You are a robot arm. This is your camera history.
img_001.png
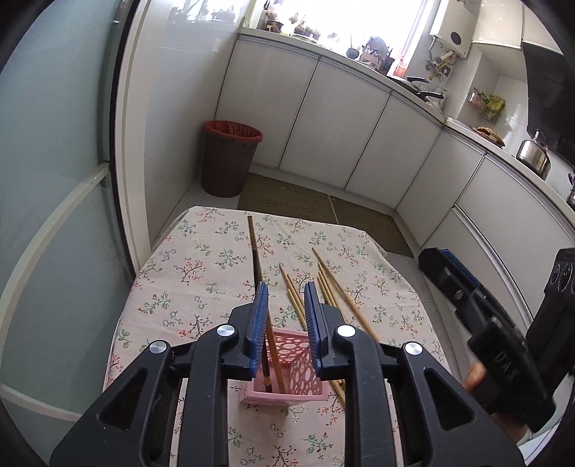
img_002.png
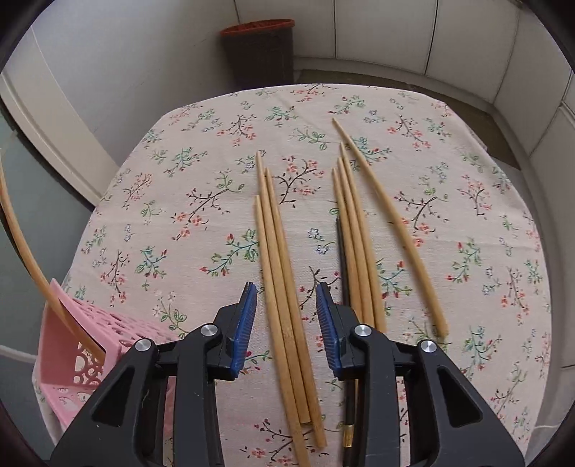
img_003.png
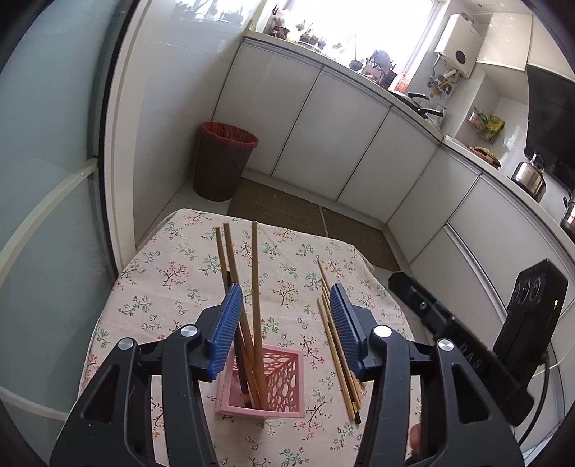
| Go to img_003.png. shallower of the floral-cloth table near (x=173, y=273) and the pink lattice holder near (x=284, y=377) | pink lattice holder |
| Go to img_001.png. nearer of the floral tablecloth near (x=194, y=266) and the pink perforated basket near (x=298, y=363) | pink perforated basket |
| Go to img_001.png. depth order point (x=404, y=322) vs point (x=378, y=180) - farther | point (x=378, y=180) |
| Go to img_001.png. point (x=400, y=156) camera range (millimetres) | 1105 |
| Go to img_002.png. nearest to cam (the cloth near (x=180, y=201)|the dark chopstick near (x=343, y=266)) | dark chopstick |
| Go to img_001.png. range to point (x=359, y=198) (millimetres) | 1317 |
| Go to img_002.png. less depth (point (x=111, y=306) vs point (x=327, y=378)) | point (x=327, y=378) |
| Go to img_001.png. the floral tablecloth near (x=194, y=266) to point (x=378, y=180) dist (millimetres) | 1176 |
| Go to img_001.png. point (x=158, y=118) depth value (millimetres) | 442 |
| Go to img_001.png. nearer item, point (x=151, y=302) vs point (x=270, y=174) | point (x=151, y=302) |
